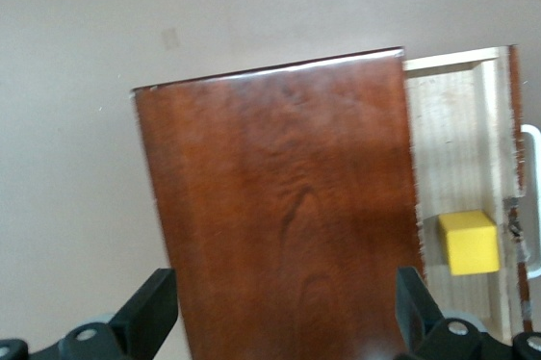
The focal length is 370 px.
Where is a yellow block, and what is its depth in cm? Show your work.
Location: (469, 241)
Edge pixels: (466, 212), (473, 273)
Size in pixels = √((473 - 466)² + (273 - 212)²) = 61 px
True size ≈ 6.2 cm
Depth = focal length · true size / size in pixels = 370 · 6.2 / 61 = 37.6 cm
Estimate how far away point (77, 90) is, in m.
0.595
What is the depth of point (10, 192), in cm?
64.6
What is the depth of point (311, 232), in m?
0.356
